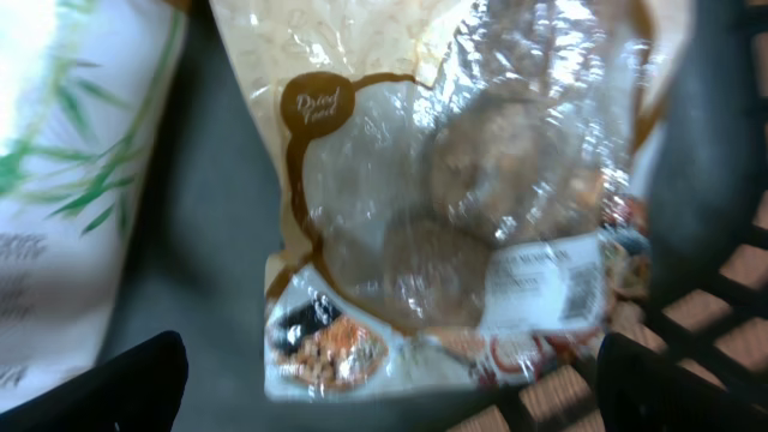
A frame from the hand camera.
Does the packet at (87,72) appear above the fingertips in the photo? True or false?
True

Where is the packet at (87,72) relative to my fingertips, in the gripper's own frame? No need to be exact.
Left: 7 centimeters, up: 6 centimeters, forward: 2 centimeters

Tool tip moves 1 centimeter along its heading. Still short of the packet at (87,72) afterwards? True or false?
True

